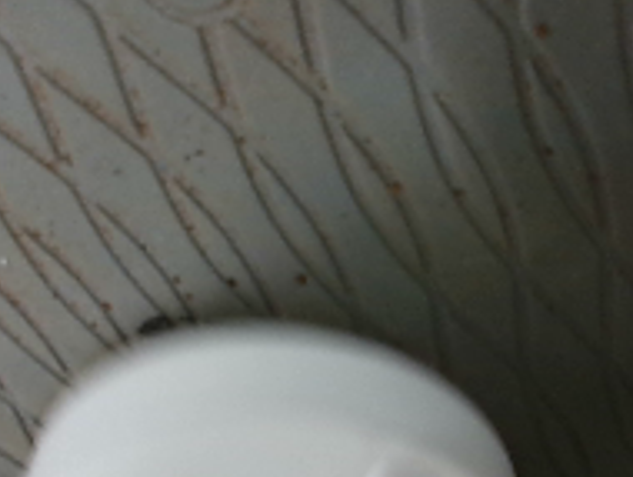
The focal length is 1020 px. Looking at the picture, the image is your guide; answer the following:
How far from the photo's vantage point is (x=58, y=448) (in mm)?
133

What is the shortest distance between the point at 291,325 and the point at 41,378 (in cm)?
3.5

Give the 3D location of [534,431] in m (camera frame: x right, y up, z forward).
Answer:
(0.027, -0.024, 0.125)

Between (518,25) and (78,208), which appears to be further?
(78,208)

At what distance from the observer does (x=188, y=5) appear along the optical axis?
95mm

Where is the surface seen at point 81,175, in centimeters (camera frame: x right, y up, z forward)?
(-2.5, 0.7, 11.0)

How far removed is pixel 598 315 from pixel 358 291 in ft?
0.088

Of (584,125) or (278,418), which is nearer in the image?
(584,125)

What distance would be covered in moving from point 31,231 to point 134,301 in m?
0.014

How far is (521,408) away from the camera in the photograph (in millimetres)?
122

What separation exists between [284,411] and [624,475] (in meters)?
0.045

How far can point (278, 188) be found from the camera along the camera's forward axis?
107 mm

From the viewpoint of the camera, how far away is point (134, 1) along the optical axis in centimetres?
9.5

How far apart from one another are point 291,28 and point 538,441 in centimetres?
6.2

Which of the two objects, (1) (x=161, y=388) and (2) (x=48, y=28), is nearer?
(2) (x=48, y=28)

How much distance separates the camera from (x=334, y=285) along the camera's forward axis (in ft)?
0.375

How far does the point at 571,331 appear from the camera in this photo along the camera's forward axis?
0.113 meters

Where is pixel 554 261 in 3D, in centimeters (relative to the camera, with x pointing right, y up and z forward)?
(2.5, -0.2, 10.7)

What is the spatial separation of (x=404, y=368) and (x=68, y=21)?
0.054 meters

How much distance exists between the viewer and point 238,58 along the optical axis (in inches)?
3.84

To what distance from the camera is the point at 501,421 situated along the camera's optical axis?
0.125 meters
